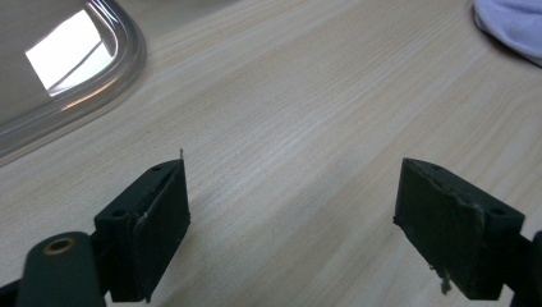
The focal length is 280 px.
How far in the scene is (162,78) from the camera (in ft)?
0.45

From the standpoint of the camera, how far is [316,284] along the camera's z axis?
10.4 centimetres

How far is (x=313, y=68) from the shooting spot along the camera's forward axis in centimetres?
15.6

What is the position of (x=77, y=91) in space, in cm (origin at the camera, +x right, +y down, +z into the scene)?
(-8.8, -2.8, 12.6)

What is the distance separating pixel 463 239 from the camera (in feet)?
0.22

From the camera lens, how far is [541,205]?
0.14 metres

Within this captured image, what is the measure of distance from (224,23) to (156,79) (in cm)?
5.5

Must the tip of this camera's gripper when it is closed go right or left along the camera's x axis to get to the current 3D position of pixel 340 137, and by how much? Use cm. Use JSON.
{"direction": "right", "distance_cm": 2.4}

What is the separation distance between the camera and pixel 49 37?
0.14 m

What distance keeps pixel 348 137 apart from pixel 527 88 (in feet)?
0.44

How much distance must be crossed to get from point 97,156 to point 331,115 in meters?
0.11

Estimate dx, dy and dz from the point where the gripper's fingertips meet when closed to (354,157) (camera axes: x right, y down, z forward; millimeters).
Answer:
(30, -4, 20)

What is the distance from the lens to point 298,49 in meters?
0.16

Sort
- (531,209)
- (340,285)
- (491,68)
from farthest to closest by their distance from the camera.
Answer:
(491,68) → (531,209) → (340,285)

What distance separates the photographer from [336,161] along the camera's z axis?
0.13 metres

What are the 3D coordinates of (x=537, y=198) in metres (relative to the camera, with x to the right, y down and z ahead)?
(0.133, 0.023, 0.136)

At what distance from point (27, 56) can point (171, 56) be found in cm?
6.6

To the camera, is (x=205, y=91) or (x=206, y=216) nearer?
(x=206, y=216)

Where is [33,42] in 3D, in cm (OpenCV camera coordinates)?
(-11.6, -5.4, 13.5)

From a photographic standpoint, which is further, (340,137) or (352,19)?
(352,19)

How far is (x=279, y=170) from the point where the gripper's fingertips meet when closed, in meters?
0.01

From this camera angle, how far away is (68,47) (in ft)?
0.45

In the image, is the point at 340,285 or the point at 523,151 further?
the point at 523,151

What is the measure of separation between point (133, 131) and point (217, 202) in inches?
1.99

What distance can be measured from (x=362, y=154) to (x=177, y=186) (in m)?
0.09

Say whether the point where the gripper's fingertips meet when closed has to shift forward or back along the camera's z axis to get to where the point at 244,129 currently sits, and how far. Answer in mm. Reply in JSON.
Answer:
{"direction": "forward", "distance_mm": 19}

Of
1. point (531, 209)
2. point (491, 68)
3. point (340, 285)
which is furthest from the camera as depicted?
point (491, 68)
